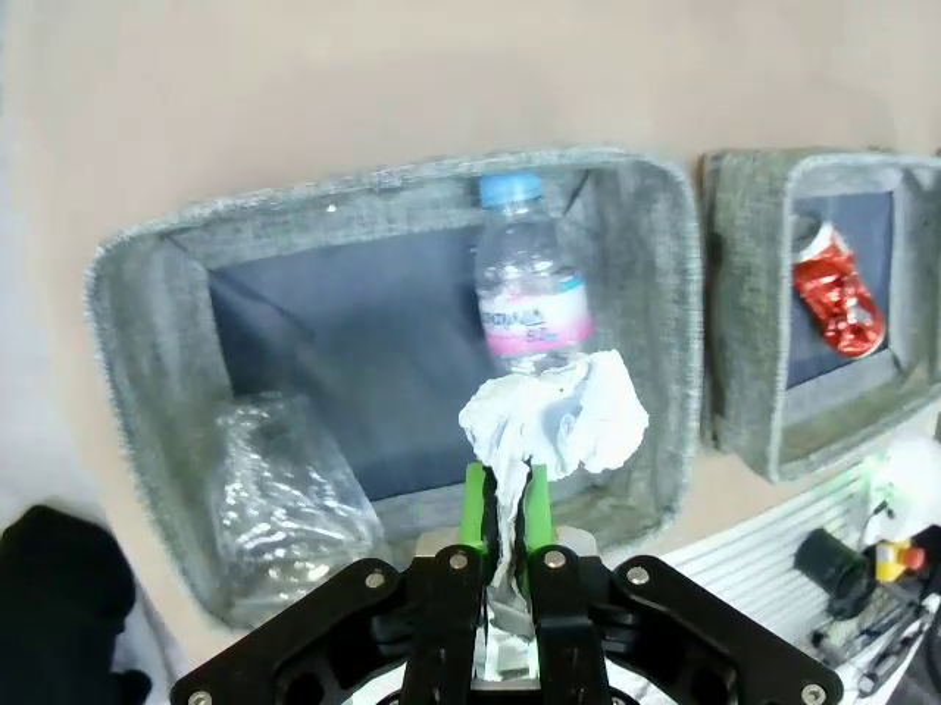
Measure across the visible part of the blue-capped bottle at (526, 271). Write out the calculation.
Real size: about 5.0 cm
Edges: (476, 281), (569, 263)
Size in pixels = sqrt((569 - 476)^2 + (281 - 263)^2) = 95 px
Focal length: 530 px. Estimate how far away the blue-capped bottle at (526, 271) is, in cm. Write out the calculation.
Depth = focal length * real size / size in pixels = 530 * 5.0 / 95 = 27.9 cm
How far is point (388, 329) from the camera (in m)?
0.299
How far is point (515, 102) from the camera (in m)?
0.286
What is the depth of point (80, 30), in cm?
20.7
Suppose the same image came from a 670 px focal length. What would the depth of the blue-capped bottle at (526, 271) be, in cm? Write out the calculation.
Depth = focal length * real size / size in pixels = 670 * 5.0 / 95 = 35.3 cm
